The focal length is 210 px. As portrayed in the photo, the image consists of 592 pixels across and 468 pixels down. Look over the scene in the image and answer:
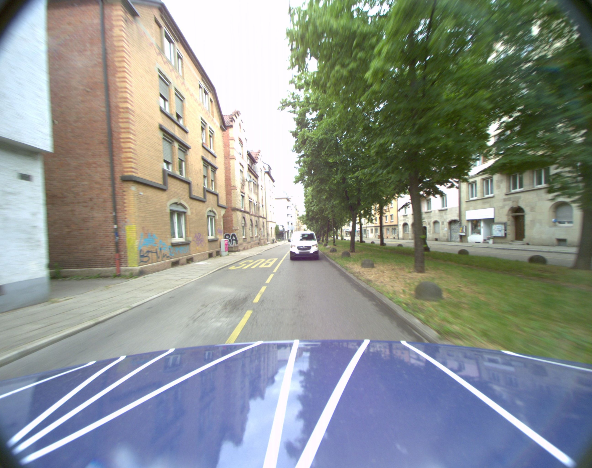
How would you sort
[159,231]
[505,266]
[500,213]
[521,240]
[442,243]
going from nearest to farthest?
[505,266], [159,231], [521,240], [500,213], [442,243]

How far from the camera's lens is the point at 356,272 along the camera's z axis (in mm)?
8208

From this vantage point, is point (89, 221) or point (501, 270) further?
point (89, 221)

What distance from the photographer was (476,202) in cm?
2167

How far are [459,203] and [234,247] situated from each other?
25.8 meters

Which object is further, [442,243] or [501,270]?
[442,243]

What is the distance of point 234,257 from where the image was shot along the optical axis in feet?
53.4

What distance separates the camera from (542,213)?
15.8 meters

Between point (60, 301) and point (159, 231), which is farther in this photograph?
point (159, 231)

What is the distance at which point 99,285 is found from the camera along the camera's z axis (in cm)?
778

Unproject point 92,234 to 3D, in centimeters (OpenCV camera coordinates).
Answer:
(-816, -6, 828)

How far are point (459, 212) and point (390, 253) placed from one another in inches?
678

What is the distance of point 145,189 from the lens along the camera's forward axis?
29.5 ft

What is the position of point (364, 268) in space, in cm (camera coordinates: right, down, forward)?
(258, 122, 796)

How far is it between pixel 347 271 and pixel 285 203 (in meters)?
67.9

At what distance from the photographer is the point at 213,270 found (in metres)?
10.5

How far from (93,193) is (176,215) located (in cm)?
374

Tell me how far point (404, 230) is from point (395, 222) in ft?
11.4

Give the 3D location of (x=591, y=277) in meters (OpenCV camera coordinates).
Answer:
(8.09, 1.14, 5.71)

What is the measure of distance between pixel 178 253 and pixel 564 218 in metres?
25.7

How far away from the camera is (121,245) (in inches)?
326

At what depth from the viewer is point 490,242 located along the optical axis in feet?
65.7

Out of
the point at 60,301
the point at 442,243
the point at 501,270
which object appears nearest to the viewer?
the point at 60,301
